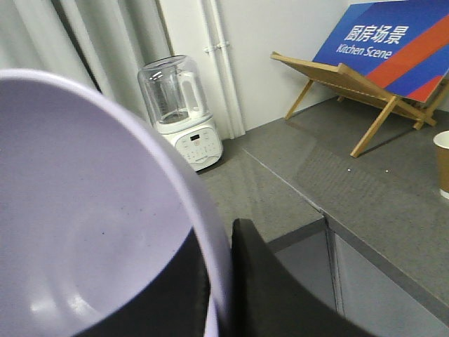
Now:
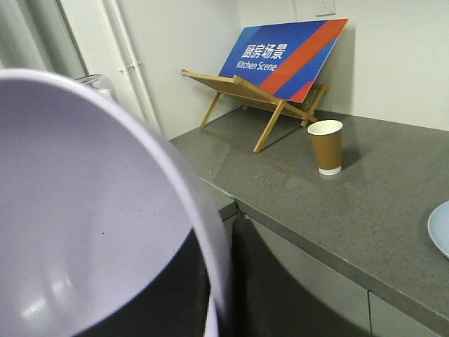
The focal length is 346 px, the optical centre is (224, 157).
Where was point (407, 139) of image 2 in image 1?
out of view
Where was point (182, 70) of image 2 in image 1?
[273, 53]
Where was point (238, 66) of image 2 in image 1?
[339, 50]
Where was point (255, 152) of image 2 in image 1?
[352, 156]
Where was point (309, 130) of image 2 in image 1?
[435, 141]
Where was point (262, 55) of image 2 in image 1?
[372, 39]
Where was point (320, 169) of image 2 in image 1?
[442, 191]
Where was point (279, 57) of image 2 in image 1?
[396, 42]
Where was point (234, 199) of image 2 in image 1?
[324, 214]
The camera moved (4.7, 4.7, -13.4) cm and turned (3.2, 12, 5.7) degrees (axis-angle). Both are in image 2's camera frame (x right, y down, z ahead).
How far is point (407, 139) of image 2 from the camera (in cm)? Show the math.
Match in image 1: out of view, so can't triangulate
Estimated depth ≈ 104.9 cm
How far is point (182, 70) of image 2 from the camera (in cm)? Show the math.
Match in image 1: (273, 53)
Lens distortion: small
With the camera's turn undone = (273, 53) rotated by (-3.2, -12, -5.7) degrees = (191, 74)
Shift in x = 191 − 182 = 9 px, too small to triangulate
Estimated depth ≈ 144.5 cm
